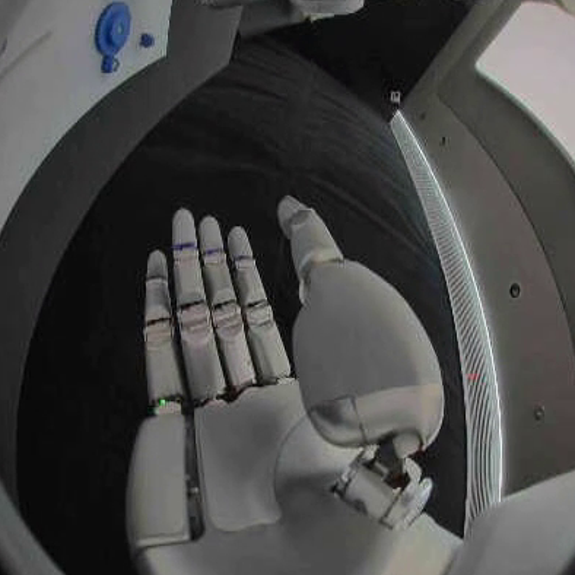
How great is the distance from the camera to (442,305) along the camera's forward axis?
43.41 inches

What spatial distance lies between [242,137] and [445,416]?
157.0cm

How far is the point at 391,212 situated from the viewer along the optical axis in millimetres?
1231

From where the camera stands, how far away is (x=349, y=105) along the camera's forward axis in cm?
175.4

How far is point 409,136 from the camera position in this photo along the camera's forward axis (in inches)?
73.75

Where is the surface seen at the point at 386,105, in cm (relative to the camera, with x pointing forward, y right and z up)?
(213.4, 143.0, 210.1)

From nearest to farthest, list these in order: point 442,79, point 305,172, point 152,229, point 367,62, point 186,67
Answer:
point 186,67 → point 152,229 → point 305,172 → point 442,79 → point 367,62

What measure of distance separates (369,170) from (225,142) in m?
1.09

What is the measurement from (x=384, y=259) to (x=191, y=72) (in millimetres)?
1071

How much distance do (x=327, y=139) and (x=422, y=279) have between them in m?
1.02

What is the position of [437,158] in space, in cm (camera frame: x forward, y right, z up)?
(142.7, 148.9, 100.5)

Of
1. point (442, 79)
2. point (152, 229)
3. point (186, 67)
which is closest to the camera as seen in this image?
point (186, 67)

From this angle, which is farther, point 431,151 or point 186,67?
point 431,151

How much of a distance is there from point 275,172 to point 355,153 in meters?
0.83

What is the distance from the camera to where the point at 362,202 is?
110.7 centimetres

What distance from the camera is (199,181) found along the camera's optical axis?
69.8 cm

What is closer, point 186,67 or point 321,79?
point 186,67

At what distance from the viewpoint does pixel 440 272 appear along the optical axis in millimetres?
1255

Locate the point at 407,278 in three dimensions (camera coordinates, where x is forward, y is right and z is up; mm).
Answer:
(1031, 712, 36)

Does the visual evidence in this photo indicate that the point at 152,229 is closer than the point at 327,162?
Yes

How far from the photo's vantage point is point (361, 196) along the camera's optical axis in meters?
1.13

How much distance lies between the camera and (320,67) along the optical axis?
6.369 ft

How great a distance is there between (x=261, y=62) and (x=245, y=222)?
62.85 inches
